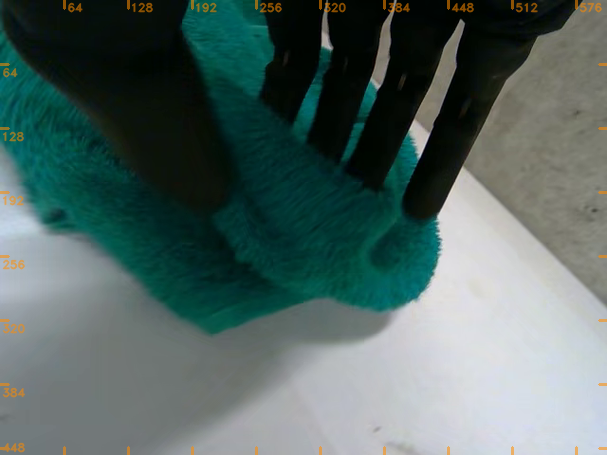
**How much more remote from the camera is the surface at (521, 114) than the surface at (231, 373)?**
It's 0.425m farther away.

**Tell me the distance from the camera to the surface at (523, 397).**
The depth is 0.210m.

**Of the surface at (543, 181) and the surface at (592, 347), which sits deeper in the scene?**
The surface at (543, 181) is deeper.

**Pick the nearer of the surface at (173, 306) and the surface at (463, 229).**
The surface at (173, 306) is closer.

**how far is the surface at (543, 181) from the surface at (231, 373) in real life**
It's about 0.570m.

